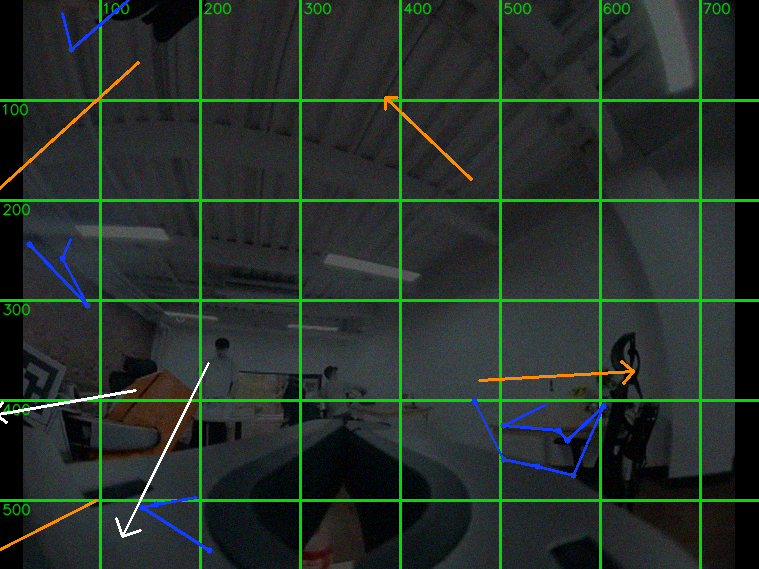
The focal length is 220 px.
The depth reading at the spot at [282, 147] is 1.48 m.
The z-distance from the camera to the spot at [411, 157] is 1.91 m.
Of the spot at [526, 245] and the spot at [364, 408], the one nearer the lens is the spot at [526, 245].
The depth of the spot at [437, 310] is 3.53 m.
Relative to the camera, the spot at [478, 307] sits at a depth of 2.89 m.
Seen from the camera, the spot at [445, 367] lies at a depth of 3.16 m.
